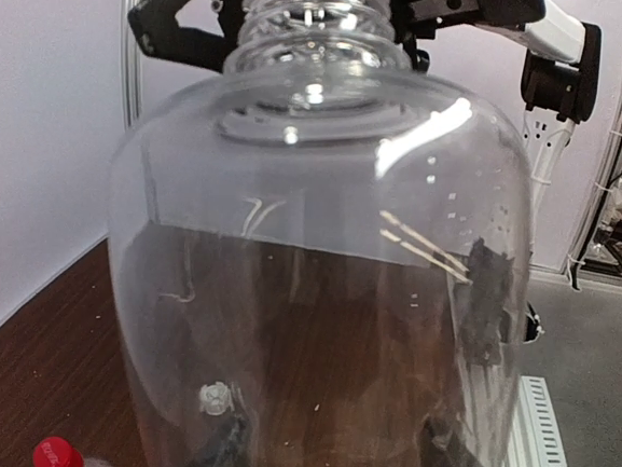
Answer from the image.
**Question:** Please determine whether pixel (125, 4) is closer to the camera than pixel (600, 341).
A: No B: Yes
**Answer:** A

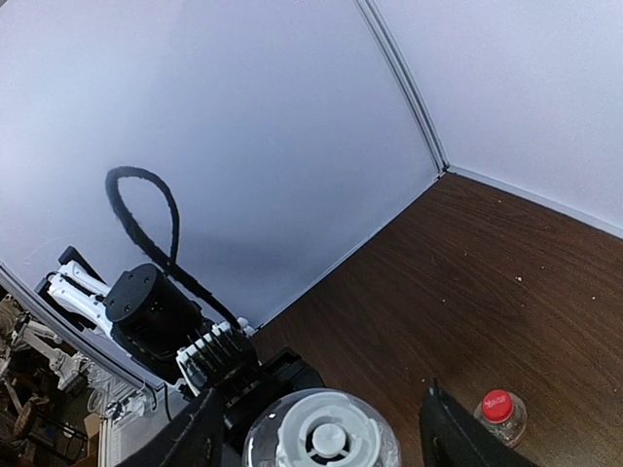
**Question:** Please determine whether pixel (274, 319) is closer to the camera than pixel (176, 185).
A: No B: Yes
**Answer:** A

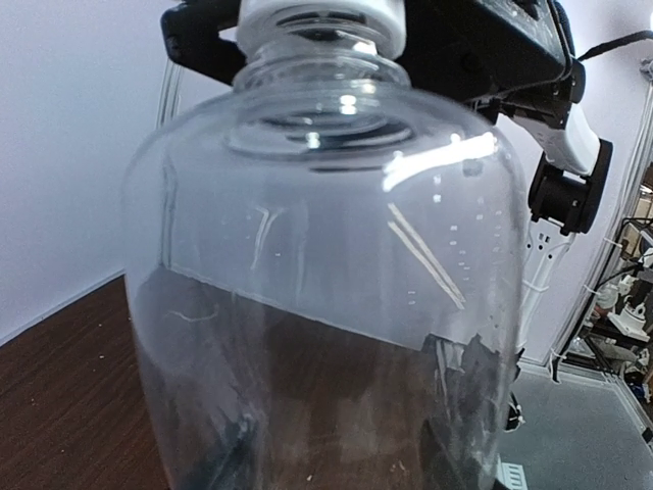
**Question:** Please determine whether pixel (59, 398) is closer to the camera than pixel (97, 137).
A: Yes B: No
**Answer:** A

